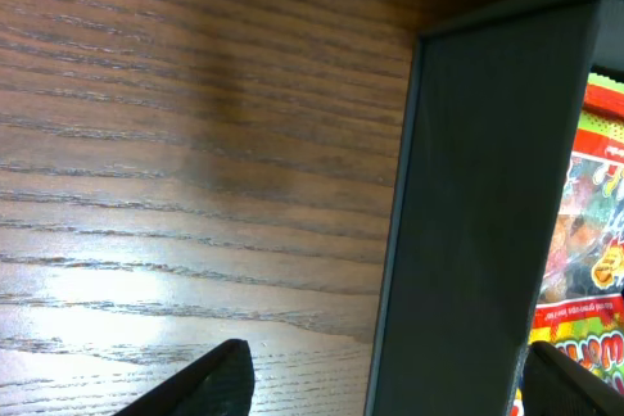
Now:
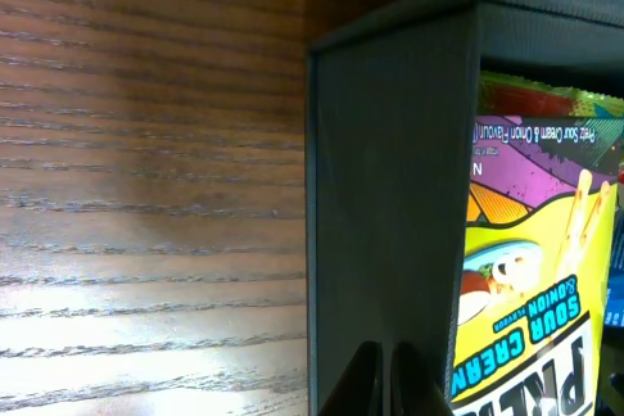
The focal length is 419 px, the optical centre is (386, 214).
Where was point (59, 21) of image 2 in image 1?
[248, 2]
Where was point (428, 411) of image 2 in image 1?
on the gripper
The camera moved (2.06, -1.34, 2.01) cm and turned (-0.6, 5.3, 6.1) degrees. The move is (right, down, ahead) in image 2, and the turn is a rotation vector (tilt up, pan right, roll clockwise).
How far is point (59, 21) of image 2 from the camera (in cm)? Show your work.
Same point in image 1: (248, 2)
Lens distortion: small
Without the rotation = (248, 2) rotated by (0.6, -5.3, -6.1) degrees = (179, 7)
Disparity in x = 179 - 59 = 120 px
Pixels from centre = 179 - 386 = -207 px
Depth = (focal length * move right - pixels from centre * move ahead) / disparity = (419 * 2.06 - (-207) * 2.01) / 120 = (863.14 - (-416.07)) / 120 = 1279.21 / 120 = 10.7 cm
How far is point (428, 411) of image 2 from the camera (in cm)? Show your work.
Same point in image 1: it moves with the camera, so can't triangulate
Depth by eye ≈ 6.2 cm
